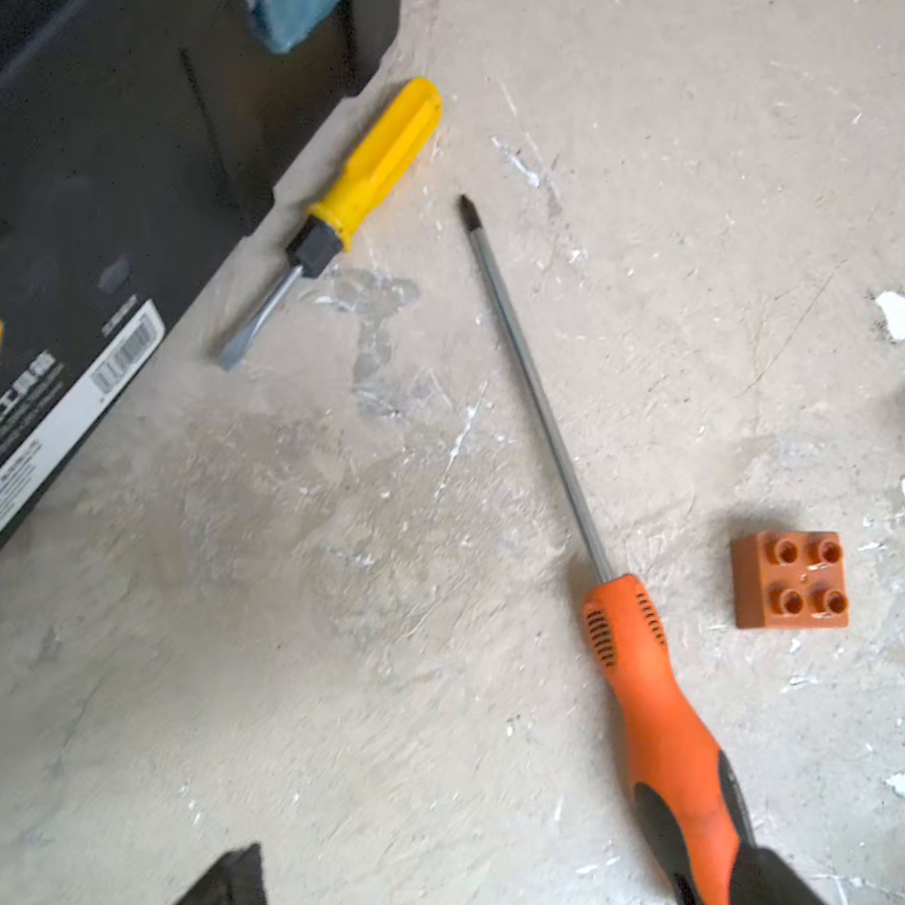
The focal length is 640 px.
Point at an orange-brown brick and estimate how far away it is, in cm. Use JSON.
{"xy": [788, 566], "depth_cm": 21.8}
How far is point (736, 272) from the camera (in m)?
0.264
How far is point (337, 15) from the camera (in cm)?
20.9
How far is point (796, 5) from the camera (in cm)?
29.5
